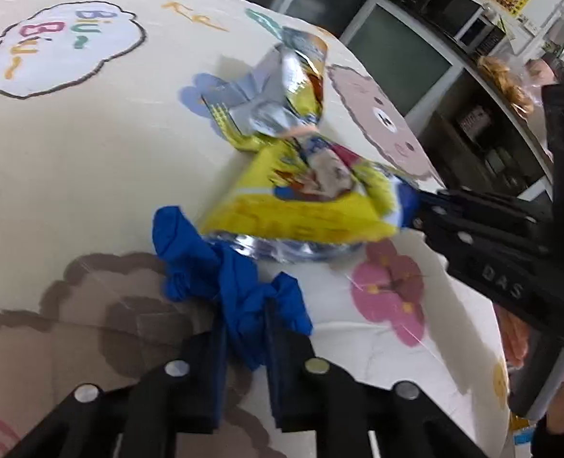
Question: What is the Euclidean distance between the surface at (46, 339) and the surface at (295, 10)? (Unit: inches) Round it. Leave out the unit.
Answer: 60

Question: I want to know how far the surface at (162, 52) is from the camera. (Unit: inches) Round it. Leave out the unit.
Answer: 8

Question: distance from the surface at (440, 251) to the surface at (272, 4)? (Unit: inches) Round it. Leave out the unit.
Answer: 54

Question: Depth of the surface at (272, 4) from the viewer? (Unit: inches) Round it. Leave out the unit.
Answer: 41

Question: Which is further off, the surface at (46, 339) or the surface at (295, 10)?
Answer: surface at (295, 10)

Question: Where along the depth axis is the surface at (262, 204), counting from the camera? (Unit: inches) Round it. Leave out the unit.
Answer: 5

